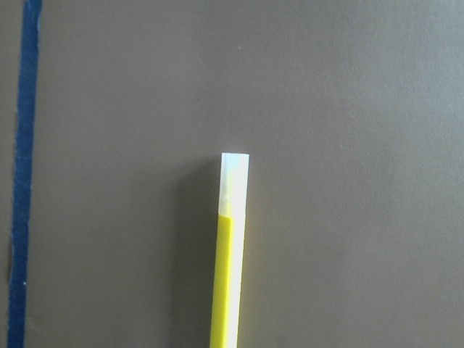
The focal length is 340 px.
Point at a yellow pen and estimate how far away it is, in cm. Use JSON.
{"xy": [234, 163], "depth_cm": 18.7}
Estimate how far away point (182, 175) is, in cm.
19.6
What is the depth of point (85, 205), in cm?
19.4
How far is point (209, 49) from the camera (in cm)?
19.2
